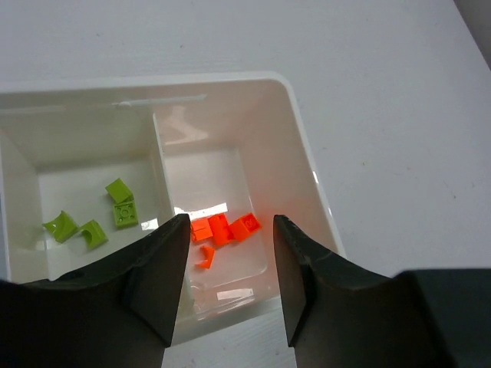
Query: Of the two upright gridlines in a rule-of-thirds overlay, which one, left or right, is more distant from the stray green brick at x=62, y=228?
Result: right
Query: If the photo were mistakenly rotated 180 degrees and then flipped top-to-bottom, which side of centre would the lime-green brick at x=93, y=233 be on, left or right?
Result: right
